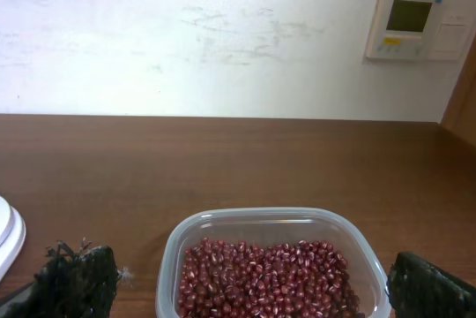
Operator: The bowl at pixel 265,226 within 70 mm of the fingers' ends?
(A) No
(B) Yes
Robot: A
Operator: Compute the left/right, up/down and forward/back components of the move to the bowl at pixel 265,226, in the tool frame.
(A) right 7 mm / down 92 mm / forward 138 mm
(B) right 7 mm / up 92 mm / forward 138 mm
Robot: A
